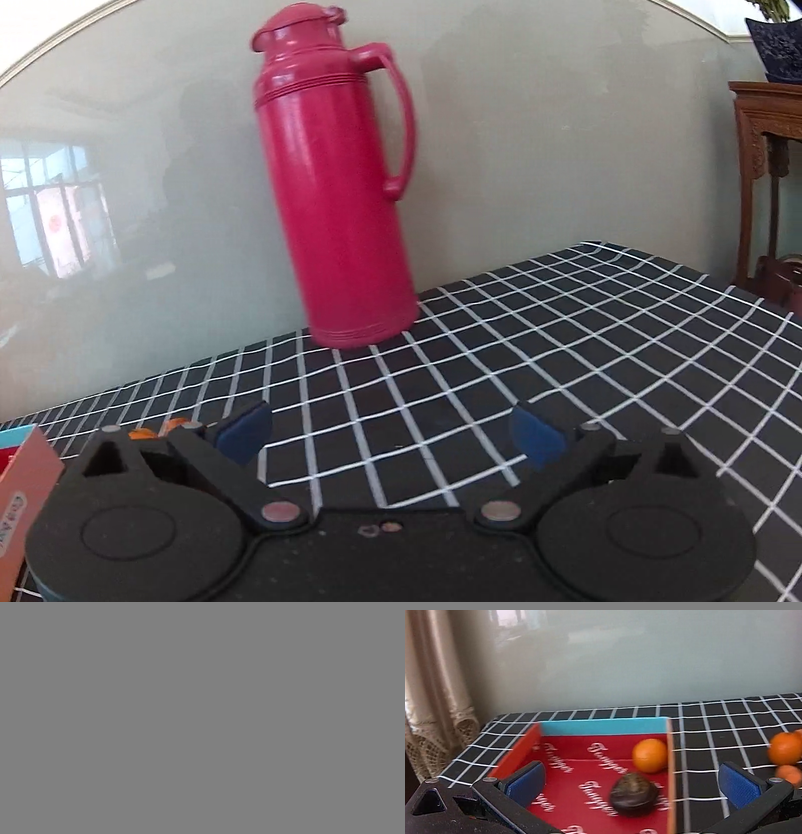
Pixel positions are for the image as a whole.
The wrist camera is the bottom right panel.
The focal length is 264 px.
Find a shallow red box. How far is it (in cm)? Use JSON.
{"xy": [576, 767], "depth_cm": 32.3}
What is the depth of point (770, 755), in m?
0.276
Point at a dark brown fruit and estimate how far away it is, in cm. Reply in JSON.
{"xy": [633, 799], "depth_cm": 23.2}
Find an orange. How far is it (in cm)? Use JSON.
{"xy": [650, 754], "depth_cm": 28.7}
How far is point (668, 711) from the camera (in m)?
0.460
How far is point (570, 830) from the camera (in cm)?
22.5
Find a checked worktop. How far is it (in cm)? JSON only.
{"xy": [738, 725], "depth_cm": 38.2}
